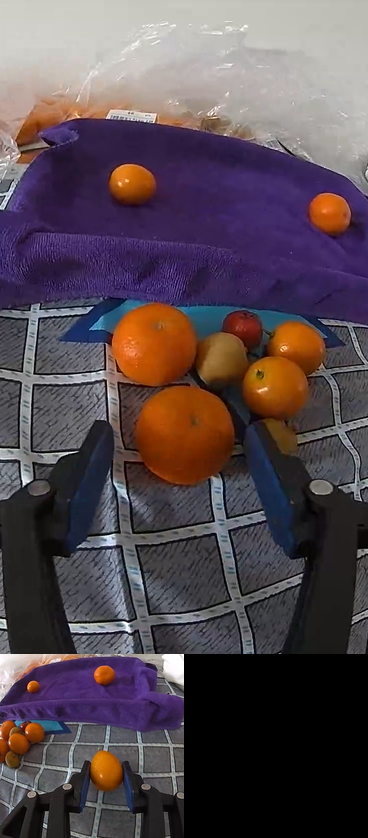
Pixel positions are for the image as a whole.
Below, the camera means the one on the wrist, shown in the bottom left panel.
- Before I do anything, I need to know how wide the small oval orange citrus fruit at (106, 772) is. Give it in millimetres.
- 30 millimetres.
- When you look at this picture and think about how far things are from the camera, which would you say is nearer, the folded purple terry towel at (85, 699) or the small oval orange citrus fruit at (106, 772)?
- The small oval orange citrus fruit.
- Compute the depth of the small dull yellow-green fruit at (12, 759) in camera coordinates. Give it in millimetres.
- 132 millimetres.
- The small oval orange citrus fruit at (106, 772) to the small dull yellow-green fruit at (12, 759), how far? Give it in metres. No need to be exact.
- 0.14 metres.
